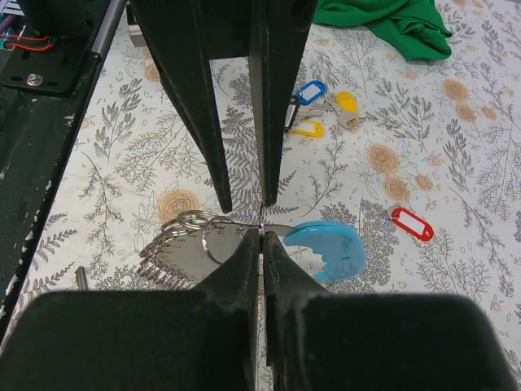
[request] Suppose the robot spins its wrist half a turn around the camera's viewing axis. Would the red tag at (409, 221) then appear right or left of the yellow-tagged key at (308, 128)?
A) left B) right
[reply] A
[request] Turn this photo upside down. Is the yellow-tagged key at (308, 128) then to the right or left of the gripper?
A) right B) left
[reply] B
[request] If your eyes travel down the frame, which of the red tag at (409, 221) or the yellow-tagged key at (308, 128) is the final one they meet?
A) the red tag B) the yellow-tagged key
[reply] A
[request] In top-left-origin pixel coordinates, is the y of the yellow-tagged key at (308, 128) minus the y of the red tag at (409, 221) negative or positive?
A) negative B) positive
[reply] A
